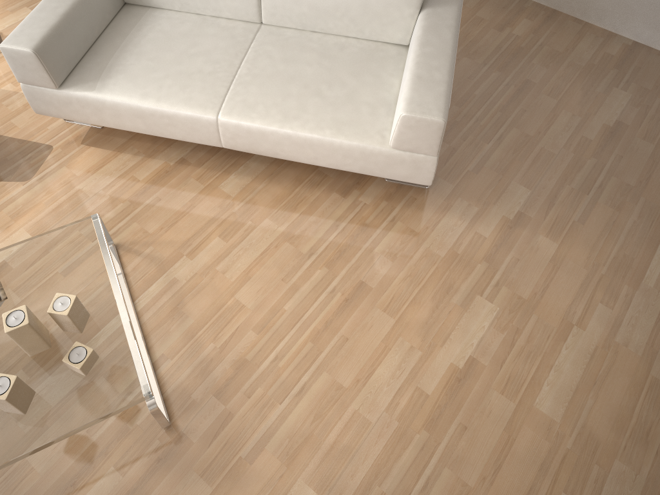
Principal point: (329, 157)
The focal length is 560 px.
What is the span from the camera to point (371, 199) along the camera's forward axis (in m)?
2.47

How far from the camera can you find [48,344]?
1751mm

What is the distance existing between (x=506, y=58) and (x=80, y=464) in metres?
2.66

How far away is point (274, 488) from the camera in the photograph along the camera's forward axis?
1.75 meters

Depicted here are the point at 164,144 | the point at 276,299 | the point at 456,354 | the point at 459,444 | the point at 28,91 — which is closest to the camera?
the point at 459,444

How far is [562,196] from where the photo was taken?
2.49 metres

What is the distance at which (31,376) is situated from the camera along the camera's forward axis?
1712 millimetres

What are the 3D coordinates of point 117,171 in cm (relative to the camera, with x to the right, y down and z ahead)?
(-96, 7, 255)

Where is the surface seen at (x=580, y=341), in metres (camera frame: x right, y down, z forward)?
(0.91, 0.68, 2.06)

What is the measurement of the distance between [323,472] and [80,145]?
178 centimetres

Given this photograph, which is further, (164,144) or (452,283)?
(164,144)

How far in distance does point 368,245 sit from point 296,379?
0.61 metres

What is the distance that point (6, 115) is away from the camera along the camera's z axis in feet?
9.07

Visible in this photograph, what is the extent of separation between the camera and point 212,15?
264cm

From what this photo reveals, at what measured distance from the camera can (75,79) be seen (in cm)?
237

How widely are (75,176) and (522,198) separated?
1989 mm

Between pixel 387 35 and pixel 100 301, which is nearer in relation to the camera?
pixel 100 301

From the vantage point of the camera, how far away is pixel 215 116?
7.41ft

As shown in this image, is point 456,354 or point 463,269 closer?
point 456,354

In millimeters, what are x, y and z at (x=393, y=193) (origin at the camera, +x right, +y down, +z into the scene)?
(280, 161, 2487)

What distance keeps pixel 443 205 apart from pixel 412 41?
0.71 meters

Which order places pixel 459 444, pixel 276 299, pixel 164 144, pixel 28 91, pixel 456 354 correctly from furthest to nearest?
1. pixel 164 144
2. pixel 28 91
3. pixel 276 299
4. pixel 456 354
5. pixel 459 444

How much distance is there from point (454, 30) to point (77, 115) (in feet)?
5.37
